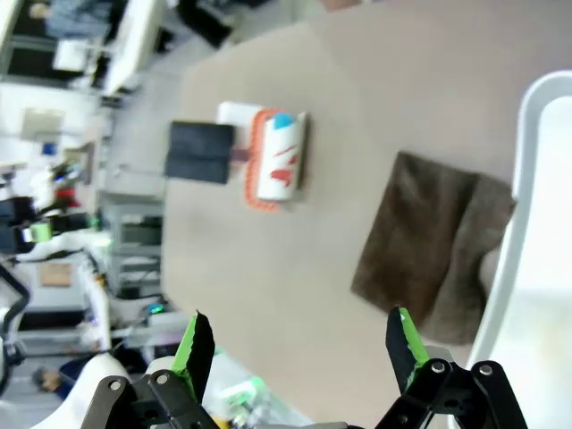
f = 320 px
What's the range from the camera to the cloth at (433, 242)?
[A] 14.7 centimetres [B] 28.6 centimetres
[B] 28.6 centimetres
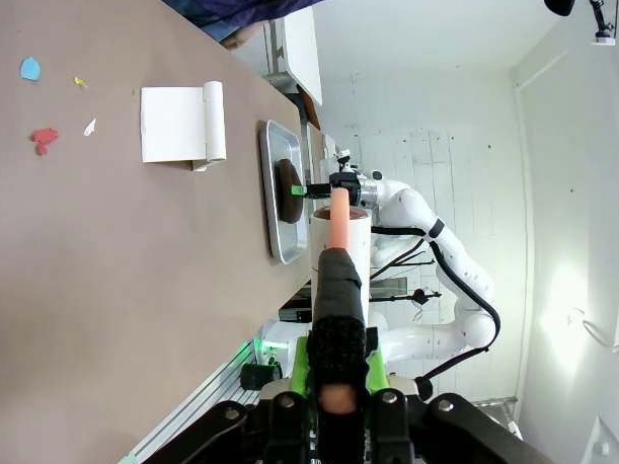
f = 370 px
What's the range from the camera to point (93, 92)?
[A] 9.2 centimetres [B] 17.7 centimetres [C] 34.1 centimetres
[C] 34.1 centimetres
